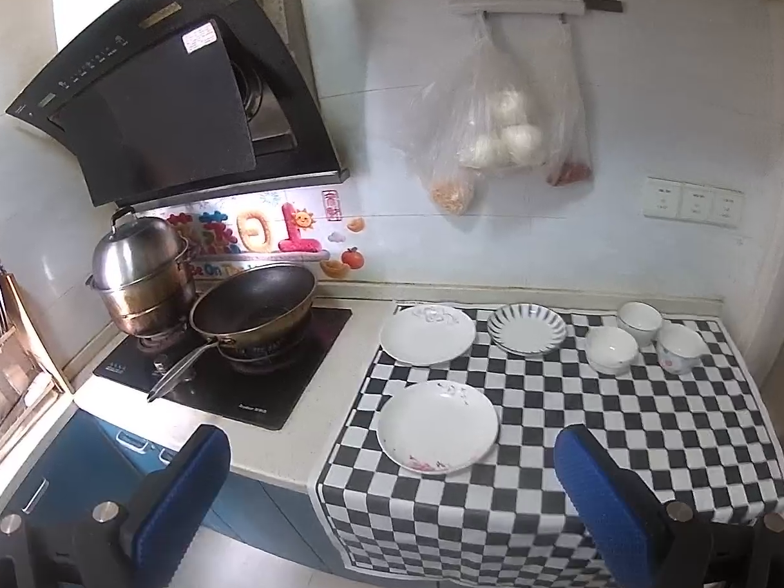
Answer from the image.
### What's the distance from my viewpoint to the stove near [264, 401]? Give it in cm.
76.7

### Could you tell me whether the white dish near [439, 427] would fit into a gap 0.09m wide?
No

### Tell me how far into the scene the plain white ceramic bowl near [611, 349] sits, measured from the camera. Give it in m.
0.702

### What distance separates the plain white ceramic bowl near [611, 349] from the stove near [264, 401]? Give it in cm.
71.1

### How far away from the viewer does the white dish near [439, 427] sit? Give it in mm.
648

